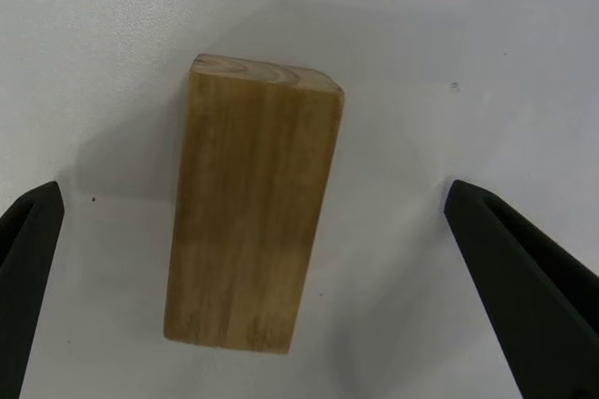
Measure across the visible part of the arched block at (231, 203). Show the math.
Physical size ≈ 2.9 cm
Opposite edges: (177, 195), (319, 216)
Size in pixels = √((319 - 177)² + (216 - 195)²) = 144 px
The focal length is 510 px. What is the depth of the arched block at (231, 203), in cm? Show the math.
Depth = focal length · physical size / size in pixels = 510 · 2.9 / 144 = 10.3 cm
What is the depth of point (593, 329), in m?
0.081
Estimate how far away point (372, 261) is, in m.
0.138
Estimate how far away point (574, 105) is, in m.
0.119
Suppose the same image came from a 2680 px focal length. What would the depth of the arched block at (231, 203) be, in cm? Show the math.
Depth = focal length · physical size / size in pixels = 2680 · 2.9 / 144 = 54.0 cm
